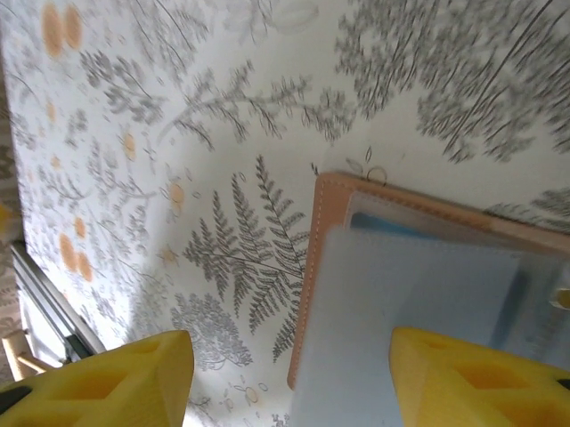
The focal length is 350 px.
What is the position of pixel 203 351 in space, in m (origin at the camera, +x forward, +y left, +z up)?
(0.218, 0.053, -0.087)

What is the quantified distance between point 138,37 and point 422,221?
0.189m

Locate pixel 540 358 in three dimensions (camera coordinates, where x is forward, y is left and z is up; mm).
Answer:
(98, -72, -42)

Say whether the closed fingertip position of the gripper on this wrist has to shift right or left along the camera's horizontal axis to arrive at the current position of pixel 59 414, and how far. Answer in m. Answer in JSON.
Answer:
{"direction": "left", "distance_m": 0.040}

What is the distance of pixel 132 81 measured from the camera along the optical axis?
212 mm

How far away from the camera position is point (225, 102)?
16.3cm

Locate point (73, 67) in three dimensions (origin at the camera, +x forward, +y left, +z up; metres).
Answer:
(0.261, 0.163, 0.111)

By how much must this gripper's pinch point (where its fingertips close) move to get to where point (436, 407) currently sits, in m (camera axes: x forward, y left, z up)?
(-0.026, -0.028, -0.003)

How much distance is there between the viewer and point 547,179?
0.091 metres

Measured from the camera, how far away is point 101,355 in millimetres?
75

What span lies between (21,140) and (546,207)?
47.1 centimetres

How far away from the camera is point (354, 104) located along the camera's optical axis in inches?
4.81

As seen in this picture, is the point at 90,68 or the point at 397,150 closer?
the point at 397,150

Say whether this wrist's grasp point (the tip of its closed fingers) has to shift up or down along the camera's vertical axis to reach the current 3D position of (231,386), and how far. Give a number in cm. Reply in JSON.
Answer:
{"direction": "down", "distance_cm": 6.7}

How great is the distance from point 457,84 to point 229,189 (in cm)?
11.0

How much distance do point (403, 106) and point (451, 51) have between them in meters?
0.020

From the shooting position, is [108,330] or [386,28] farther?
[108,330]

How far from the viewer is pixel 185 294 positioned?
21.8 cm

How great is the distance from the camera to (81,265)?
1.086 feet

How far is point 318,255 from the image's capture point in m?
0.142

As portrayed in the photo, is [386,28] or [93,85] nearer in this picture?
[386,28]

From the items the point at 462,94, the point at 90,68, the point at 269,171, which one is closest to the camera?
the point at 462,94

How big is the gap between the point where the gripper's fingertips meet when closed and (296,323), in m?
0.069

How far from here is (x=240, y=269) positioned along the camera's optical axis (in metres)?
0.179

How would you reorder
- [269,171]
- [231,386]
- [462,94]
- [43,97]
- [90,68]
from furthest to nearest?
1. [43,97]
2. [90,68]
3. [231,386]
4. [269,171]
5. [462,94]

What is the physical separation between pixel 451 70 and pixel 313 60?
50 mm
